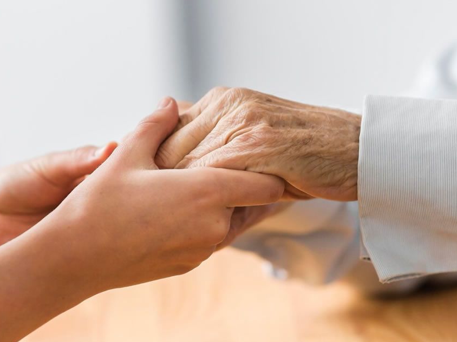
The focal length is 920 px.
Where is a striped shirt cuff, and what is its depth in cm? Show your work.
Pixel: (423, 186)
Opposite edges: (418, 98), (427, 273)
Size in pixels = √((427 - 418)² + (273 - 98)²) = 175 px
Real size ≈ 12.0 cm
Depth = focal length · real size / size in pixels = 920 · 12.0 / 175 = 63.1 cm
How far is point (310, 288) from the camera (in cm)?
75.9
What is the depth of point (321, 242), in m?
0.731
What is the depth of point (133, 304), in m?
0.758
